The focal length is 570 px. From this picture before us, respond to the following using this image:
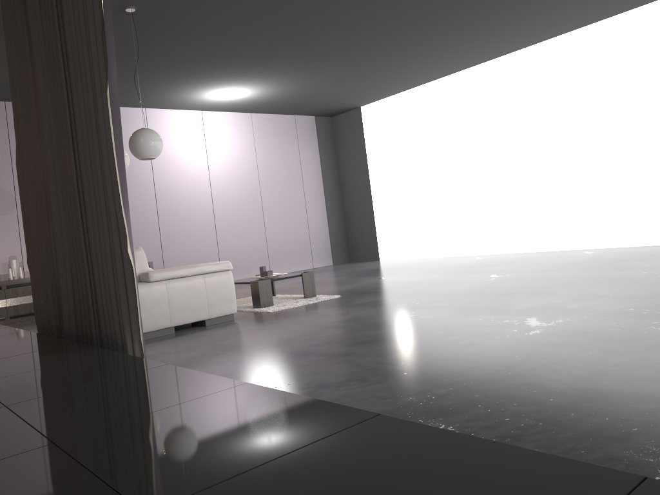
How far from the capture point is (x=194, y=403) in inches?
56.3

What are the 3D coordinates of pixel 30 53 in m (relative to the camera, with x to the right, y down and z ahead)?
(-1.87, -1.03, 3.56)

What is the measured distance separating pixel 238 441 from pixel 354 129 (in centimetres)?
1040

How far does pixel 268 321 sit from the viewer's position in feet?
15.5

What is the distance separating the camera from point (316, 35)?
6.76 m

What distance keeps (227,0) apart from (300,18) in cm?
95

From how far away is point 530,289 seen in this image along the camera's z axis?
478 centimetres

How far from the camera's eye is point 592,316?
3363mm

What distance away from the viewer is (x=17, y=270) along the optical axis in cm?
777

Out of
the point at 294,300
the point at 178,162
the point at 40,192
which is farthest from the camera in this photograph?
the point at 178,162

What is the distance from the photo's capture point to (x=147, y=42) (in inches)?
248

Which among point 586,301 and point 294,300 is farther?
point 294,300

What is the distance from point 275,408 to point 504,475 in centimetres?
60

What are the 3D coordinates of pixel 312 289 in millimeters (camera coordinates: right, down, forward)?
(-180, 736, 6023)

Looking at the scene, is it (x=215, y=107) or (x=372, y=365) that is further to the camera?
(x=215, y=107)

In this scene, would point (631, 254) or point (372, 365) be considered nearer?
point (372, 365)

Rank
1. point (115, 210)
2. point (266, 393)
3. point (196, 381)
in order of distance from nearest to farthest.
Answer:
point (266, 393)
point (196, 381)
point (115, 210)

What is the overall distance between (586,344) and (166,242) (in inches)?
296

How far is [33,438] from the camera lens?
4.26 feet

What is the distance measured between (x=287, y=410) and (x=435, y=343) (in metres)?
2.01

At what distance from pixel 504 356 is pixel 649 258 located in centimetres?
412

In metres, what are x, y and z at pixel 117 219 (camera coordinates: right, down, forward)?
(-0.96, 0.00, 2.58)

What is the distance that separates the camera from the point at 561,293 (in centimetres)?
434
